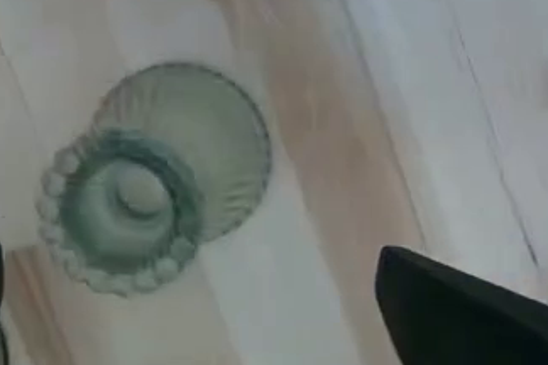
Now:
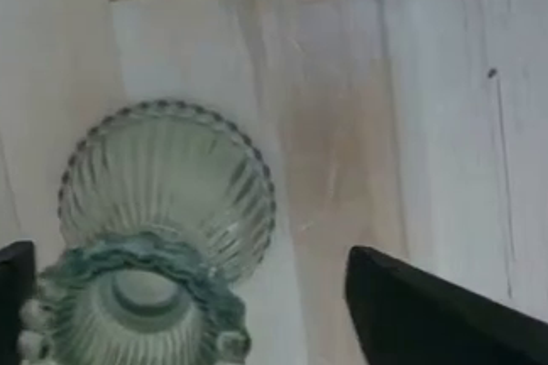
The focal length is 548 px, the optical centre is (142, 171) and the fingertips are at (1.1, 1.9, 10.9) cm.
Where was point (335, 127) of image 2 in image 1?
[306, 59]
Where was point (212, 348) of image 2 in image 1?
[175, 231]
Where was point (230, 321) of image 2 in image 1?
[192, 209]
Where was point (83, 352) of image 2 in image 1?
[92, 237]
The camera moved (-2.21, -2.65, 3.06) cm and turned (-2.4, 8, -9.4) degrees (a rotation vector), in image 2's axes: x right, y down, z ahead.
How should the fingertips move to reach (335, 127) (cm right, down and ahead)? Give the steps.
Match in image 1: (306, 59)
Lens distortion: small
Without the rotation = (306, 59) rotated by (2.4, -8, 9.4) degrees = (244, 61)
Shift in x = 244 - 335 = -91 px
Pixels from centre = 244 - 142 = 102 px
Depth = (focal length × move right - pixels from centre × move ahead) / shift = (548 × (-2.21) - 102 × 3.06) / (-91) = (-1211.08 - 312.12) / (-91) = -1523.2 / (-91) = 16.7 cm
Right of the camera = (x - centre x) × depth / focal length = (335 - 142) × 16.7 / 548 = 5.9 cm
Down from the camera = (y - centre y) × depth / focal length = (127 - 171) × 16.7 / 548 = -1.3 cm
From the fingertips = (right, down, depth) - fingertips = (5.9, -1.3, 16.7) - (1.1, 1.9, 10.9) = (4.8, -3.2, 5.8) cm
Is that point where the fingertips would close? no
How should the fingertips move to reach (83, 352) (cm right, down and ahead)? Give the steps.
Match in image 1: (92, 237)
Lens distortion: small
Without the rotation = (92, 237) rotated by (2.4, -8, 9.4) degrees = (5, 200)
Shift in y = 200 - 352 = -152 px
Pixels from centre = 200 - 171 = 29 px
Depth = (focal length × move down - pixels from centre × move ahead) / shift = (548 × (-2.65) - 29 × 3.06) / (-152) = (-1452.2 - 88.74) / (-152) = -1540.94 / (-152) = 10.1 cm
Right of the camera = (x - centre x) × depth / focal length = (83 - 142) × 10.1 / 548 = -1.1 cm
Down from the camera = (y - centre y) × depth / focal length = (352 - 171) × 10.1 / 548 = 3.3 cm
From the fingertips = (right, down, depth) - fingertips = (-1.1, 3.3, 10.1) - (1.1, 1.9, 10.9) = (-2.2, 1.4, -0.8) cm
Is that point where the fingertips would close? maybe
